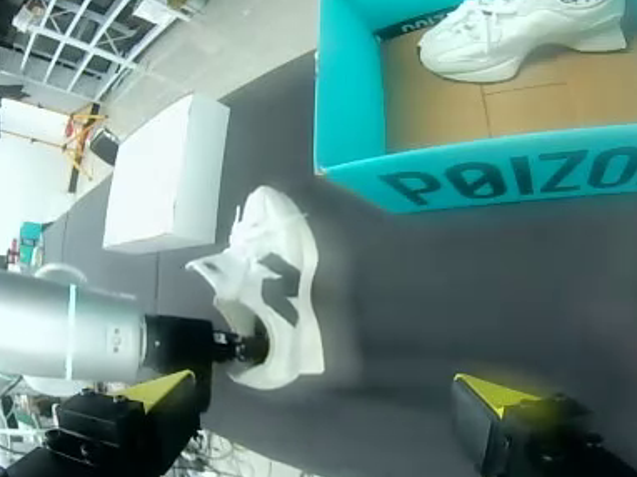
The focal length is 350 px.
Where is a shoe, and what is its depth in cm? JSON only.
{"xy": [260, 277], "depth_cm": 44.2}
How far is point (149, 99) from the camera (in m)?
2.940
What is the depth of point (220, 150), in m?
0.659
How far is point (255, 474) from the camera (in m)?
1.513
